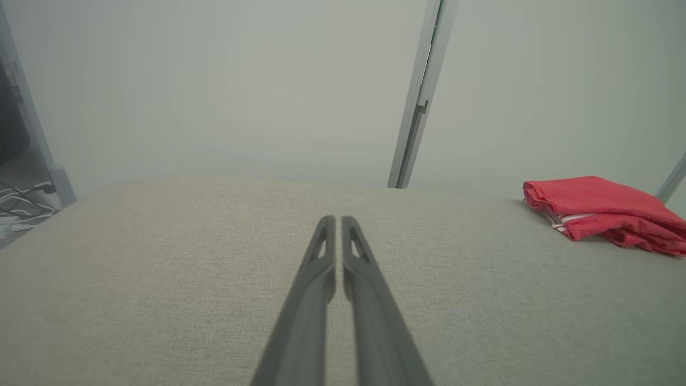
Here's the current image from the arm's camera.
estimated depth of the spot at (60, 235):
11.0 in.
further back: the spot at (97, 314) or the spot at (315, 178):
The spot at (315, 178).
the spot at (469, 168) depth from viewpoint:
31.5 in.
